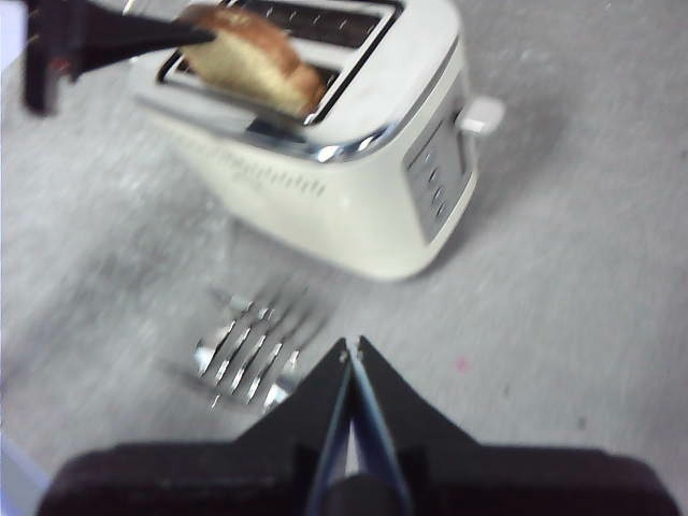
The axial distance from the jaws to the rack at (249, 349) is 27.6 centimeters.
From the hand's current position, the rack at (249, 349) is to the left.
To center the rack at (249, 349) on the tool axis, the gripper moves 9.4 centimeters left and 16.7 centimeters down.
